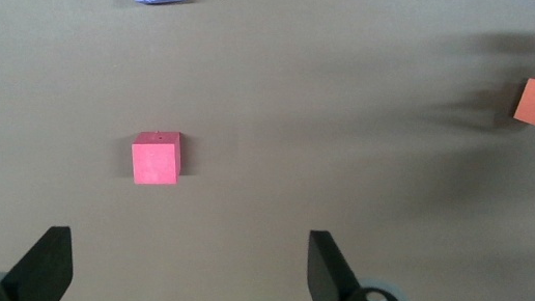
Splitting the picture with one vertical line so the pinkish-red cube @ 156,148 and the orange block @ 529,112 land on different sides, which side gets the pinkish-red cube @ 156,148: left or right? Return JSON.
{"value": "left"}
Would the horizontal pixel coordinate of the centre be smaller than that of the orange block @ 529,112? Return JSON.
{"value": "yes"}
If the pinkish-red cube @ 156,148 slid sideways at a constant speed, which way, right or left, would get it out of the photo later? Return JSON.
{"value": "right"}
